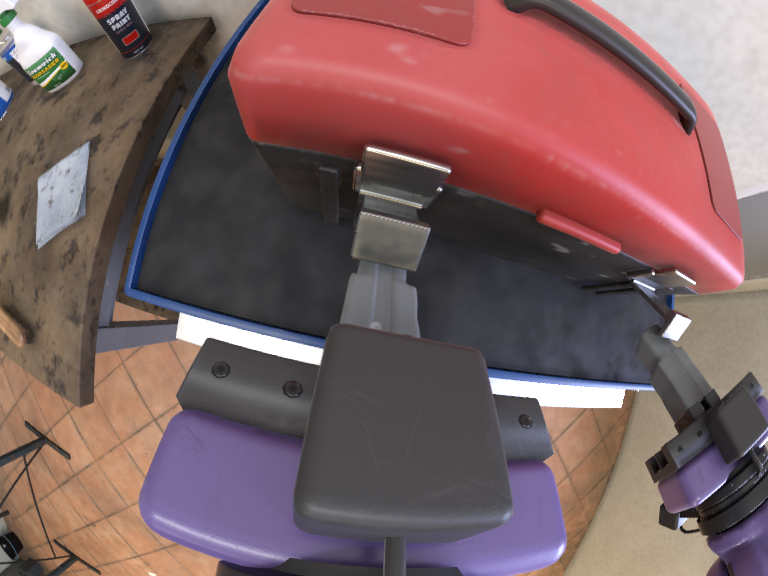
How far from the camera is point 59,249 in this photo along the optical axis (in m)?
0.266

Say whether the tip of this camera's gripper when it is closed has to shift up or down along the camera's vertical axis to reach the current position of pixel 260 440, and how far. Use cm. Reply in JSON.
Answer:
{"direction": "down", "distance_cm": 4.0}

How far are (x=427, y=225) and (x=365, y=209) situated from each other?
2.7 cm

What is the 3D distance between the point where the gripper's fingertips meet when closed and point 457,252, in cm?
14.3

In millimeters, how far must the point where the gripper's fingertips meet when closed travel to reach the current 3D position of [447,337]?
140

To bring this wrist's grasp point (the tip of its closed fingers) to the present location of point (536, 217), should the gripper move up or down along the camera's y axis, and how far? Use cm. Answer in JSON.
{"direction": "up", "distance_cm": 2.9}

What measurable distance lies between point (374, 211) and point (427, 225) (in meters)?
0.023

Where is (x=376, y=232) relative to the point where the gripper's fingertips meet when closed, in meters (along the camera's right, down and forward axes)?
(-0.001, -0.013, -0.033)

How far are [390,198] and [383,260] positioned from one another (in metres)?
0.054

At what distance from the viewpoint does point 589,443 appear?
52.83 inches

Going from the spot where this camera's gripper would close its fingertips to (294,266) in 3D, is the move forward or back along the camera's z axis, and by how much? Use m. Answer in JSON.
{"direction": "forward", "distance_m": 0.100}

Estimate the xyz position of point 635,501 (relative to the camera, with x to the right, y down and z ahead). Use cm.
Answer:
(149.8, 127.2, 108.4)

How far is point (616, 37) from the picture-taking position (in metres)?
0.096

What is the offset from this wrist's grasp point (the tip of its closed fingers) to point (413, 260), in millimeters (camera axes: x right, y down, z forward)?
(15, -2, -26)

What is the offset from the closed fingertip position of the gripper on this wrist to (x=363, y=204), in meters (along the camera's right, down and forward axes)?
(-0.008, -0.032, -0.006)

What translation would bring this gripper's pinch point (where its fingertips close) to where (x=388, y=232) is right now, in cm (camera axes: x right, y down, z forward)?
(0.4, -1.3, -3.3)

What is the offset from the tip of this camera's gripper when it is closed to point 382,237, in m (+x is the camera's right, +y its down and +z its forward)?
(0.002, -0.011, -0.032)

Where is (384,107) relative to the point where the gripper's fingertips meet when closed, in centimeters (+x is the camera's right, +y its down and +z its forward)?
(0.2, -5.7, -5.6)

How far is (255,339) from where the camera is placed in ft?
0.915

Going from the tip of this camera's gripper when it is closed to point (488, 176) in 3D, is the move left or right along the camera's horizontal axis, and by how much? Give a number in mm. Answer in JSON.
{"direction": "right", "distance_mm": 51}
